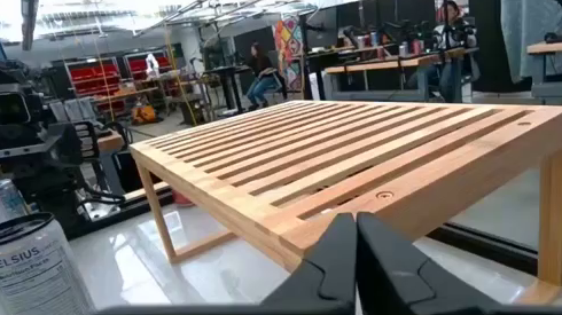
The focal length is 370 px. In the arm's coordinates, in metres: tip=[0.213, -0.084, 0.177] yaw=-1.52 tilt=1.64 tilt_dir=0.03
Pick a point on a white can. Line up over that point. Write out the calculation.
White can: at (18, 259)
Going straight down, the gripper lands at: (363, 293)
Error right in the image ≈ -0.234 m
Error up in the image ≈ 0.132 m
Image right, in the arm's axes = (cos(yaw), sin(yaw)) = (cos(-1.52), sin(-1.52)) = (0.051, -0.999)
Image up, in the arm's axes = (-sin(yaw), cos(yaw)) = (0.999, 0.051)
Move = error right · image right + error up · image up = -0.234 · (0.051, -0.999) + 0.132 · (0.999, 0.051) = (0.120, 0.240) m
New position = tip + move = (0.213, -0.084) + (0.120, 0.240) = (0.333, 0.156) m
Distance to move = √(0.120² + 0.240²) = 0.268 m
Already lined up (within 0.02 m)? 0.268 ≥ 0.02, so no
